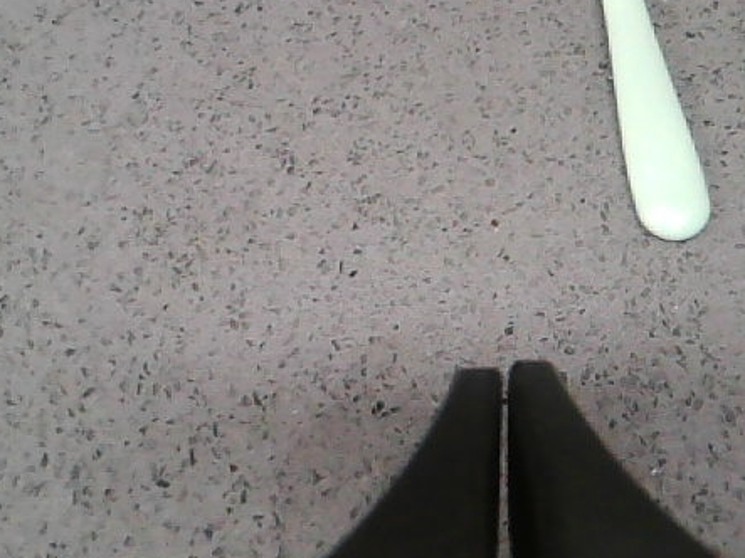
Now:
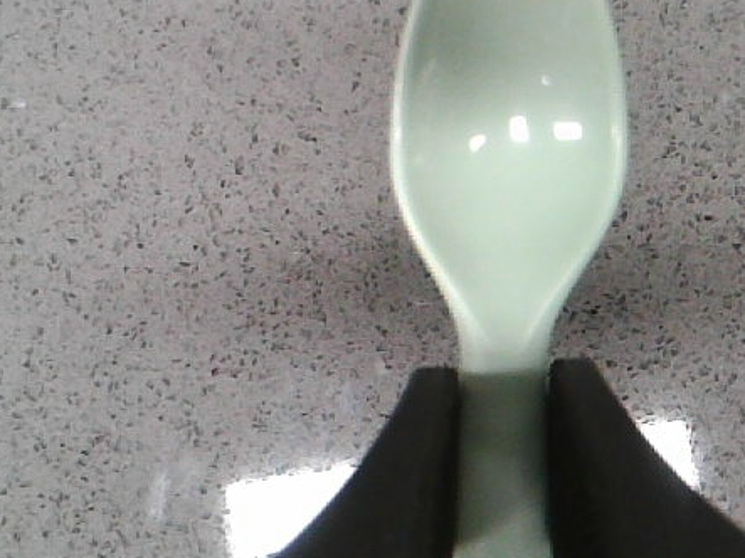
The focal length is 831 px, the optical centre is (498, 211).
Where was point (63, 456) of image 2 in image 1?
[155, 174]
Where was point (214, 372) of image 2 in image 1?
[315, 111]
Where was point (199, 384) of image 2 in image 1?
[299, 119]
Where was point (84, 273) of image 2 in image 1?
[205, 27]
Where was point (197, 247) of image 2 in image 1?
[312, 13]
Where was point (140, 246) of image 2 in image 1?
[260, 9]
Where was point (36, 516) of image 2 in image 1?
[116, 226]
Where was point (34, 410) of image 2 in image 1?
[135, 134]
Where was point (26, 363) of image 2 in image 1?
[135, 95]
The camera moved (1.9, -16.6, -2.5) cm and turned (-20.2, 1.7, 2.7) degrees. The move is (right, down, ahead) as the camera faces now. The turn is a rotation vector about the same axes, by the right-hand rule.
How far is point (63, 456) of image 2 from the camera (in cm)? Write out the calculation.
Match in image 1: (155, 174)
Lens distortion: small
With the camera's turn undone = (155, 174) rotated by (20.2, -1.7, -2.7) degrees = (88, -121)
Disparity in y = -121 − 456 = -577 px
Pixels from centre = -121 − 211 = -332 px
Depth = (focal length × move down − pixels from centre × move ahead) / disparity = (831 × (-16.6) − (-332) × (-2.5)) / (-577) = (-13794.6 − 830) / (-577) = -14624.6 / (-577) = 25.3 cm
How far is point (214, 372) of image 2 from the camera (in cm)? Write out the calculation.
Match in image 1: (315, 111)
Lens distortion: small
With the camera's turn undone = (315, 111) rotated by (20.2, -1.7, -2.7) degrees = (254, -204)
Disparity in y = -204 − 372 = -576 px
Pixels from centre = -204 − 211 = -415 px
Depth = (focal length × move down − pixels from centre × move ahead) / disparity = (831 × (-16.6) − (-415) × (-2.5)) / (-576) = (-13794.6 − 1037.5) / (-576) = -14832.1 / (-576) = 25.8 cm
